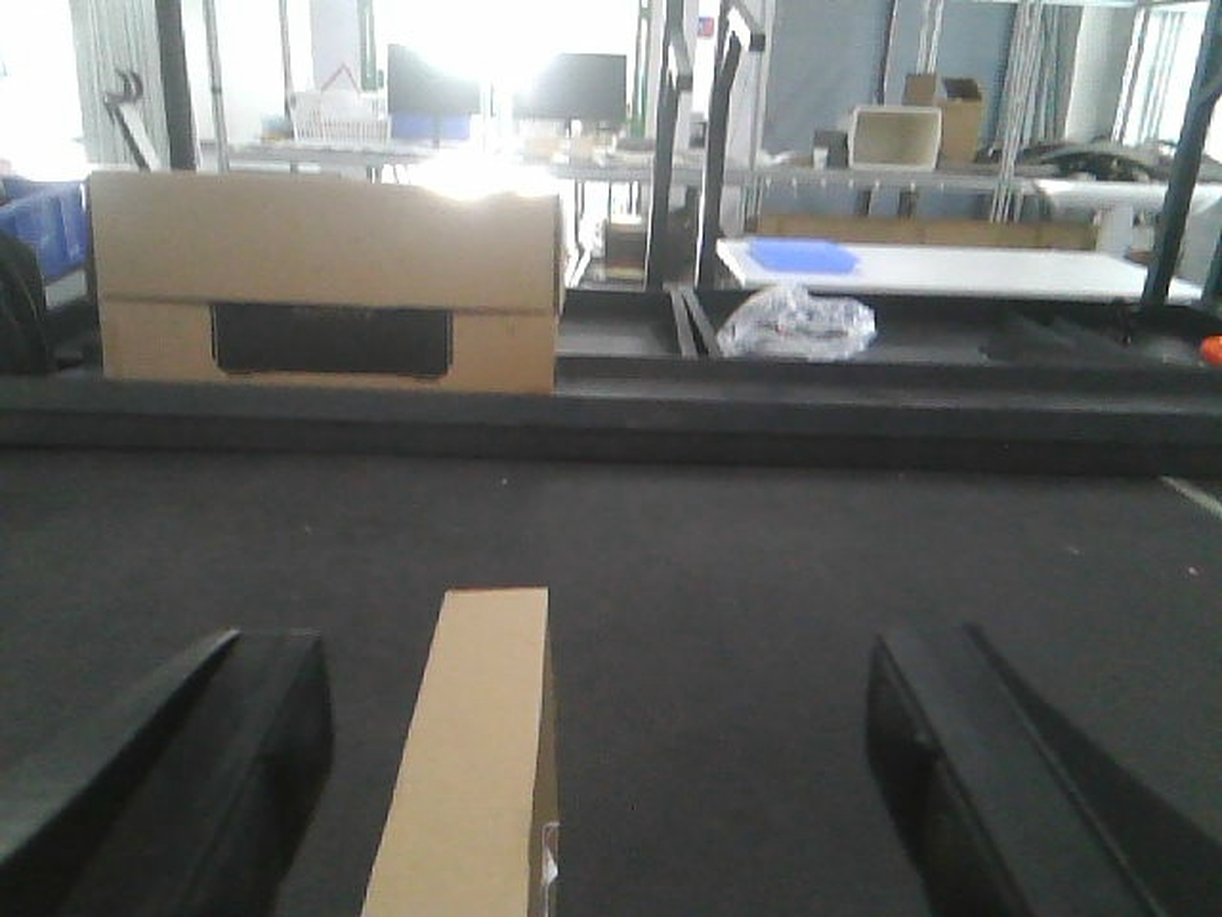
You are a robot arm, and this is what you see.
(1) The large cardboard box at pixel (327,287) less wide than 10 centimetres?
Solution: nope
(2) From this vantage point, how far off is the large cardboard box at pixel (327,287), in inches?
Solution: 39.3 inches
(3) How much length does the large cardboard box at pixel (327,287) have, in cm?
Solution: 47.4 centimetres
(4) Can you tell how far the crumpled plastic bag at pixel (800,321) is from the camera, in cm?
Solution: 176.8 centimetres
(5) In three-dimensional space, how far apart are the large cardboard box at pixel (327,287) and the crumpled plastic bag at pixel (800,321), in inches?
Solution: 40.1 inches
